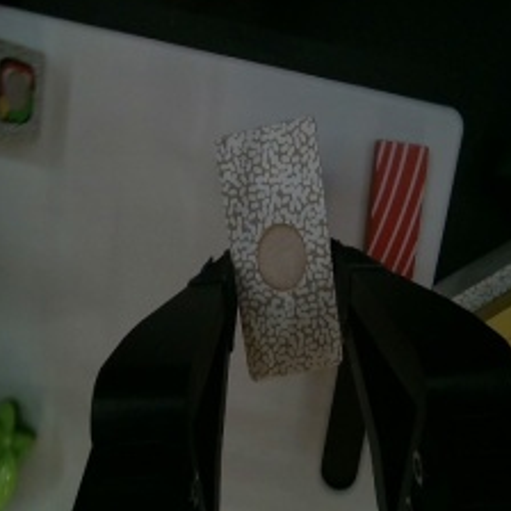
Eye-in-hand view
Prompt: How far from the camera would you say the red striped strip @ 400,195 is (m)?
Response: 0.189

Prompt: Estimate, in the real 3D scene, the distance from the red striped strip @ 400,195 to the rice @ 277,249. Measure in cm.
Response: 9.4

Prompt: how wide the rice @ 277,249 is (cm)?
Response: 3.5

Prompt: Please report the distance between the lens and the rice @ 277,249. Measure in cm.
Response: 12.6

